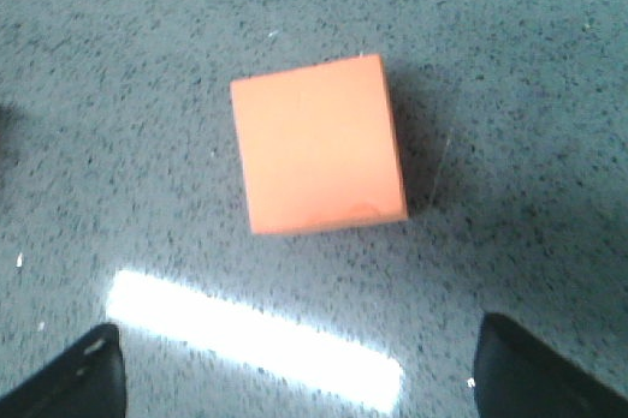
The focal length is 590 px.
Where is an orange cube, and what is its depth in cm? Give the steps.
Location: (317, 132)
Endpoints: (306, 68), (330, 228)
Span in pixels = √((330 - 306)² + (228 - 68)²) = 162 px
Real span ≈ 6.2 cm
Depth = focal length · real span / span in pixels = 590 · 6.2 / 162 = 22.6 cm
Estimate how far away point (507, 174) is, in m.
0.27
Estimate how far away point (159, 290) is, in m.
0.30
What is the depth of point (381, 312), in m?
0.28
